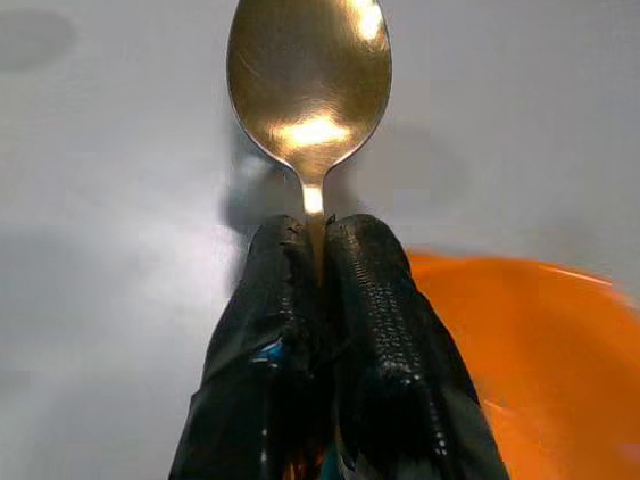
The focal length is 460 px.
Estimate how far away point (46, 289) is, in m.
0.25
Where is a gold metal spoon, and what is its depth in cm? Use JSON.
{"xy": [310, 60], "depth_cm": 12.3}
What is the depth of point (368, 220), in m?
0.10
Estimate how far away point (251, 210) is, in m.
0.28
